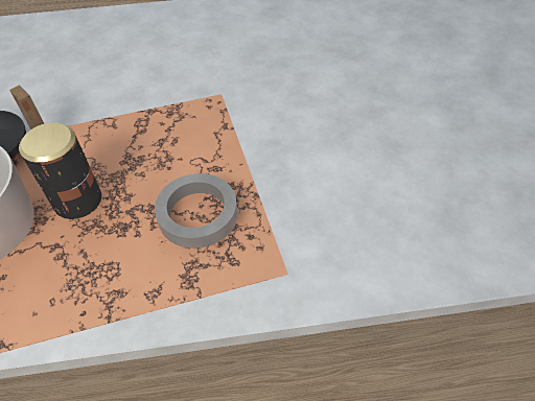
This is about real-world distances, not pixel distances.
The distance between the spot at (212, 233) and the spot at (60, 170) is 20 centimetres.
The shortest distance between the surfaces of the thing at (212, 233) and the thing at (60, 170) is 8 centimetres.
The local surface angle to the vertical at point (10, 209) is 3°.
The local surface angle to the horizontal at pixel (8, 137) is 0°.
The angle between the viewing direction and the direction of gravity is 38°.
